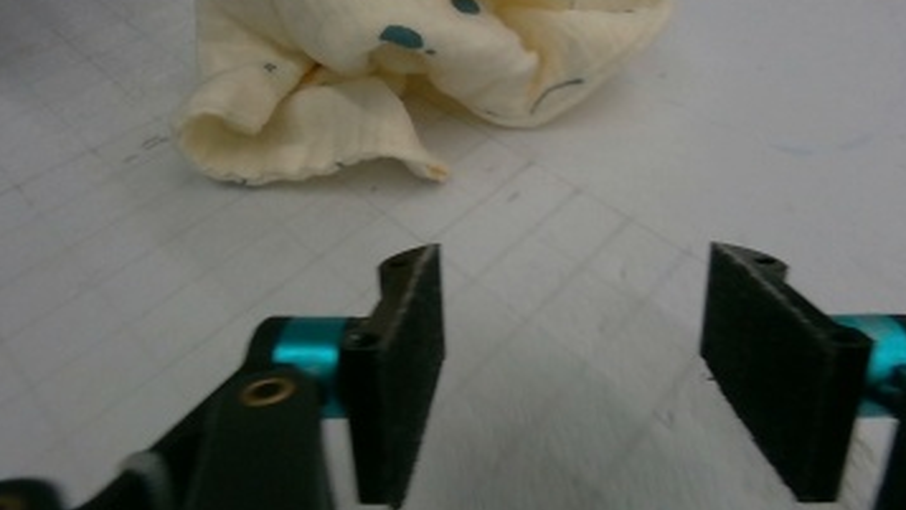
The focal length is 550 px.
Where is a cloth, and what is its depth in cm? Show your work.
Pixel: (516, 31)
Opposite edges: (201, 73), (610, 73)
Apparent span = 610 - 201 = 409 px
Physical span: about 13.2 cm
Depth = focal length * physical span / apparent span = 550 * 13.2 / 409 = 17.8 cm
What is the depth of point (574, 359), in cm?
13.8
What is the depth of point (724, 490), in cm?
11.9
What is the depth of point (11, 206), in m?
0.17
